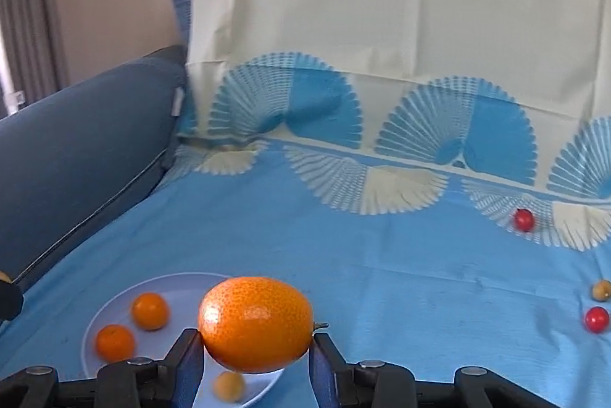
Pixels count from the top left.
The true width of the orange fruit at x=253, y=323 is 3 centimetres.
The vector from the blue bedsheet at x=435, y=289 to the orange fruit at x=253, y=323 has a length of 42 centimetres.
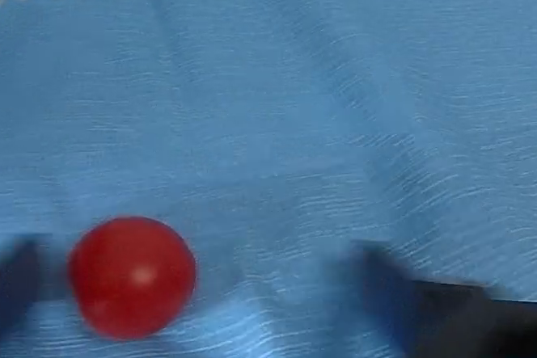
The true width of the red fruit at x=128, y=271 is 3 centimetres.
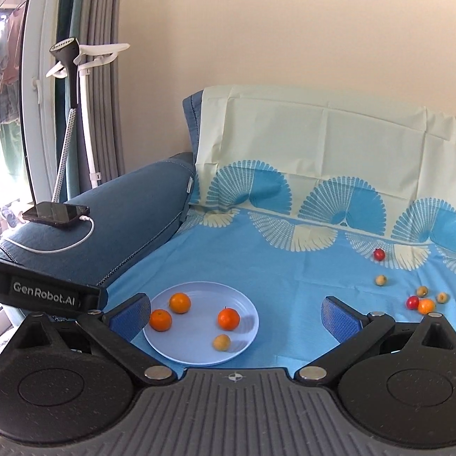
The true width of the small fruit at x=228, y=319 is 4 centimetres.
